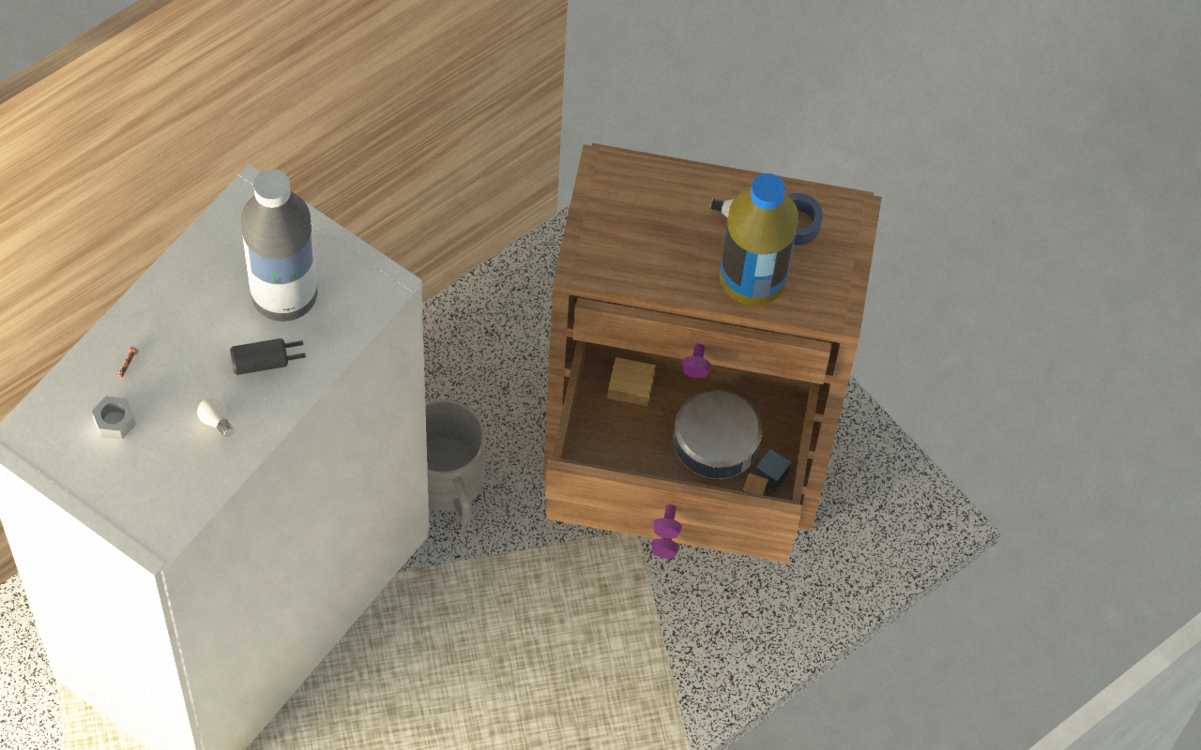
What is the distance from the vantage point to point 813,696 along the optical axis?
12.557 feet

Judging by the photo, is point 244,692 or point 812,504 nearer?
point 244,692

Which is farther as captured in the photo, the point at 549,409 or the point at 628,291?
the point at 549,409

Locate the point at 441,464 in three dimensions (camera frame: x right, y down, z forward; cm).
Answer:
(-17.1, 9.6, 307.2)

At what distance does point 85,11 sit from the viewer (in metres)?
4.302

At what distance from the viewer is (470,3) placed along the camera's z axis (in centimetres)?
308.5

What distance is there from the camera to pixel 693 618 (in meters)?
3.003

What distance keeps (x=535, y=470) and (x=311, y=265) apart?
0.637 meters

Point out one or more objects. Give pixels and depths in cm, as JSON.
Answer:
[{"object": "nut", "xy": [109, 408], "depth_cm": 248.8}]

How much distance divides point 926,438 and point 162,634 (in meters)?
1.703

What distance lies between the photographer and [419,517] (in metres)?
2.970

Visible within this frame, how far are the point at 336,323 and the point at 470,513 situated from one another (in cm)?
49.0

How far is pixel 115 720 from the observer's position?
9.548 feet

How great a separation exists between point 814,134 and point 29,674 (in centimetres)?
172.3

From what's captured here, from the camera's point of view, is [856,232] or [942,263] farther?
[942,263]

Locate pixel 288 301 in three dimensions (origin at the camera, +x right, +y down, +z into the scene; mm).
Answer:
(-274, -65, 2516)

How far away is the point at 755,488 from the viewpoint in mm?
2760

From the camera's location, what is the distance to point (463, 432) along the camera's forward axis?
10.051 ft
